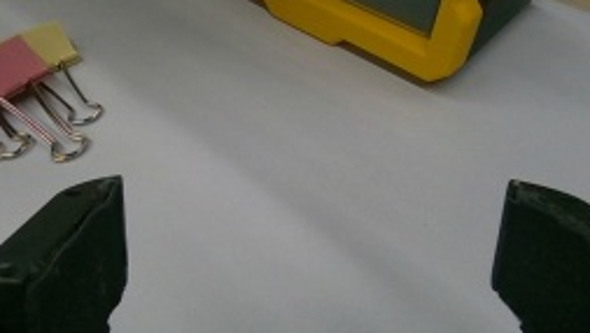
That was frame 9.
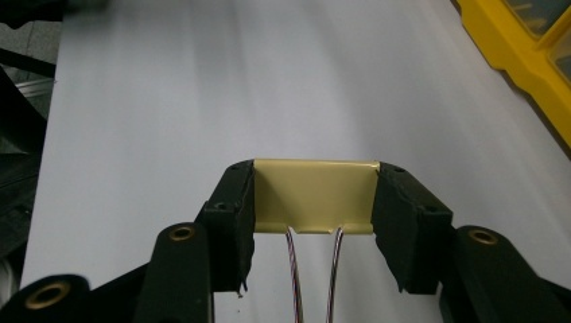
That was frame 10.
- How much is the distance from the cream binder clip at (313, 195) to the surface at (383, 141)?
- I'd say 13.2cm.
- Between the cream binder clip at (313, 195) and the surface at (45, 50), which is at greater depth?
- Probably the surface at (45, 50).
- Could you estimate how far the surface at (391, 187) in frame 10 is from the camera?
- Depth: 7.8cm.
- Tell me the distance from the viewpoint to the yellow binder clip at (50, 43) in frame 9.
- 28.2cm.
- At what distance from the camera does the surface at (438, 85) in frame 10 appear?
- It's 21.4cm away.
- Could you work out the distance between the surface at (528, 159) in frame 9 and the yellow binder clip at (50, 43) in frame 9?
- roughly 26.6cm
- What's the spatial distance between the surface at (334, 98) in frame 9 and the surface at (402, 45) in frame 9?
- They're about 4.8cm apart.
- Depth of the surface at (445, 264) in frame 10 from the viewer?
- Looks like 6.8cm.
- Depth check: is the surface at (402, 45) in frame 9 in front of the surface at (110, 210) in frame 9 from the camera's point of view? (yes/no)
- no
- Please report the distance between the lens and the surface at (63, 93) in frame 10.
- Depth: 24.0cm.
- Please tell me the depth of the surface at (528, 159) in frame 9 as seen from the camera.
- 26.0cm, roughly.
